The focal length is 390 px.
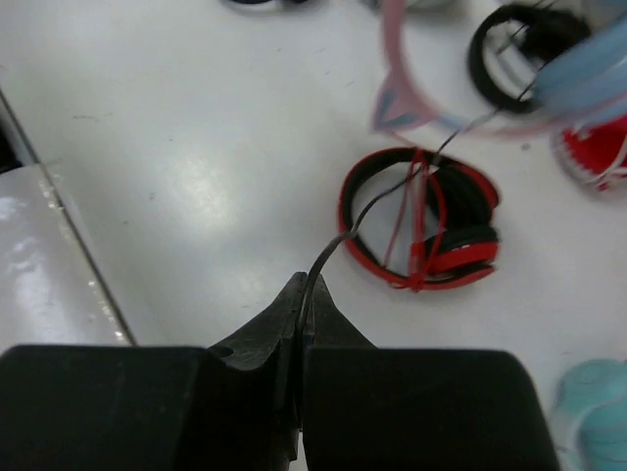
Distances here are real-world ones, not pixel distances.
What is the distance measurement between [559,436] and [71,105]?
651 millimetres

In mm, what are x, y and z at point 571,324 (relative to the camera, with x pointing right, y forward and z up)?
(309, 471, -113)

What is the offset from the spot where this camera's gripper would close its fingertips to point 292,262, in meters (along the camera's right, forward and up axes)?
(-0.028, 0.286, -0.014)

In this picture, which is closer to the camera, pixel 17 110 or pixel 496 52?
pixel 17 110

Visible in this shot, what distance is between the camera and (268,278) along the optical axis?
42.6 cm

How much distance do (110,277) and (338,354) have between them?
0.429 meters

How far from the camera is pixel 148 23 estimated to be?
1.629 ft

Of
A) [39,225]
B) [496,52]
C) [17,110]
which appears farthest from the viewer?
[496,52]

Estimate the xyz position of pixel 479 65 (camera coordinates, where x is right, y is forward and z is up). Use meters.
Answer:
(0.221, 0.536, 0.235)

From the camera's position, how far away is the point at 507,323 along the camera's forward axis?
1.499 ft

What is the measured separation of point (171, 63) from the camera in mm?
485

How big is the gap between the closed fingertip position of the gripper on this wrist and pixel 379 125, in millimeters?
246

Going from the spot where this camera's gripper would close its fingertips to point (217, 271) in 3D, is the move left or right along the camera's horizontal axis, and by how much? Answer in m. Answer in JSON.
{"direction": "left", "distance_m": 0.107}

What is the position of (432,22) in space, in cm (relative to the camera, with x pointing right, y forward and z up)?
(16.8, 58.1, 32.1)

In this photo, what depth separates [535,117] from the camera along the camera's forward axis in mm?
560

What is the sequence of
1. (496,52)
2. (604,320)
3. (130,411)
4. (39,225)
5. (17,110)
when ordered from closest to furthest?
(130,411), (39,225), (17,110), (604,320), (496,52)

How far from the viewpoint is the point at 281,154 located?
0.473 metres

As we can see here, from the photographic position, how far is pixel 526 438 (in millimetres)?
29

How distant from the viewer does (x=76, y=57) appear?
46.6cm

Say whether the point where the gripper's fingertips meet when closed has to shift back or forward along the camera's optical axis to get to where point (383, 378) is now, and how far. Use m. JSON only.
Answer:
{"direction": "back", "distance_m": 0.117}

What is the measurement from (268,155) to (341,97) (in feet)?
0.433

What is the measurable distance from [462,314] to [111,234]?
0.406 metres

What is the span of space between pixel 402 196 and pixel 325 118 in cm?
14.2

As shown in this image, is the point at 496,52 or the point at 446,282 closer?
the point at 446,282

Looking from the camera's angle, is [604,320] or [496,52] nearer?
[604,320]

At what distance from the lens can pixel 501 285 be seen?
47.0 centimetres

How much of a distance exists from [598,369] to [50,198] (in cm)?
61.7
